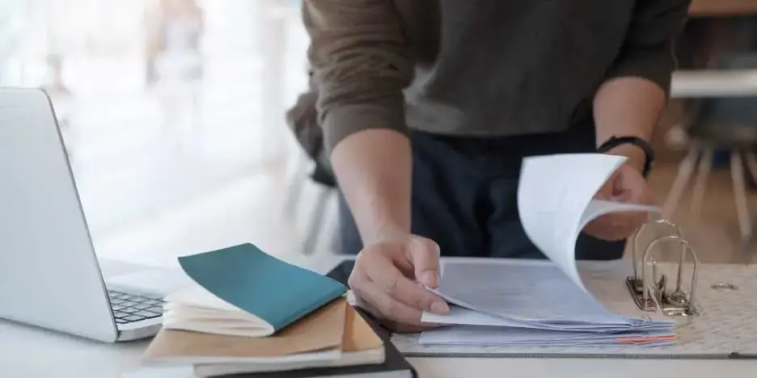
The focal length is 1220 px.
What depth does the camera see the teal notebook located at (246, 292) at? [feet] 3.6
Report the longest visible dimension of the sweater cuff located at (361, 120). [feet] 0.3
